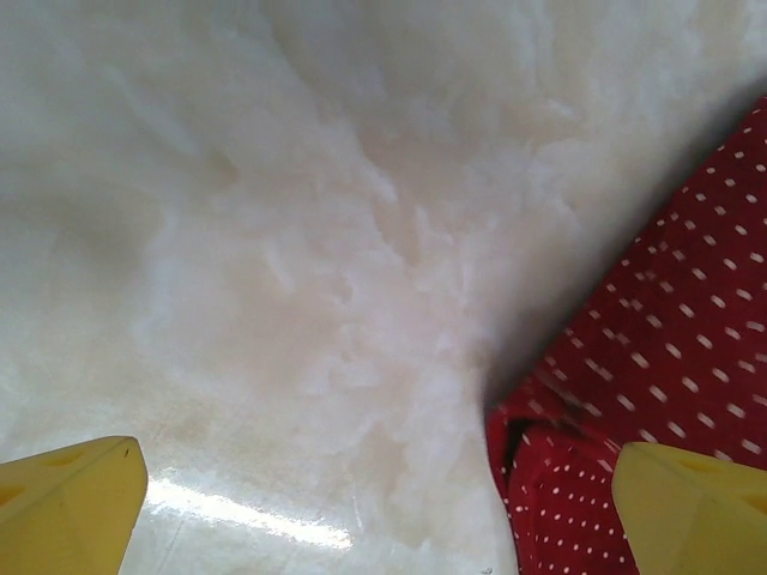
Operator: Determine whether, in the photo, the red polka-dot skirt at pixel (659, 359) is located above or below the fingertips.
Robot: above
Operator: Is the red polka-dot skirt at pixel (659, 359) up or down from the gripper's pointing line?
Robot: down
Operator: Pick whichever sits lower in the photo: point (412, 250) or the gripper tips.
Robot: the gripper tips
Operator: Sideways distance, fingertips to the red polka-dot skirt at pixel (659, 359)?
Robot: 10.5 centimeters to the right
